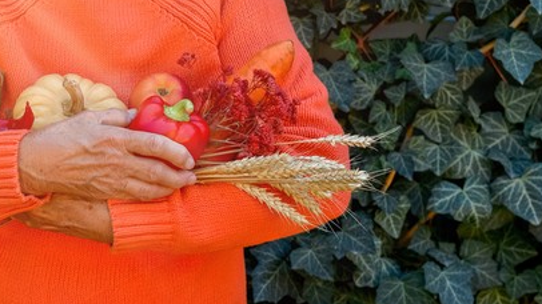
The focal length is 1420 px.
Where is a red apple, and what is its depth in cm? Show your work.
Position in the image: (159, 88)
Edge pixels: (128, 96), (186, 86)
Size in the image = √((186 - 128)² + (96 - 86)²) = 59 px
True size ≈ 6.0 cm
Depth = focal length × true size / size in the image = 1420 × 6.0 / 59 = 144.4 cm
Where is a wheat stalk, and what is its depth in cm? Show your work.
Position in the image: (343, 139)
Edge pixels: (277, 143), (399, 128)
Size in the image = √((399 - 277)² + (143 - 128)²) = 123 px
True size ≈ 12.6 cm
Depth = focal length × true size / size in the image = 1420 × 12.6 / 123 = 145.5 cm
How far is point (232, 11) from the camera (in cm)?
155.4
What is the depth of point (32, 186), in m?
1.429
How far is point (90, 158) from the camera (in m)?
1.409
